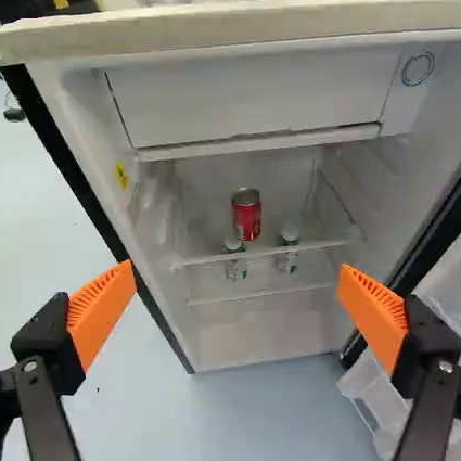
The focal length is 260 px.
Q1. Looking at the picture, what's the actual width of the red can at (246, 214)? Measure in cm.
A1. 5.6cm

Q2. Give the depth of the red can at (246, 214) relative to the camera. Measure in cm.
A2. 49.8cm

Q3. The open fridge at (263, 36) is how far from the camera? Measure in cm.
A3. 19.6cm

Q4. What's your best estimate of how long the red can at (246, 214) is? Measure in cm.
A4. 11.1cm

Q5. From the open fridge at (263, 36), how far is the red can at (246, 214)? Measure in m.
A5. 0.333m

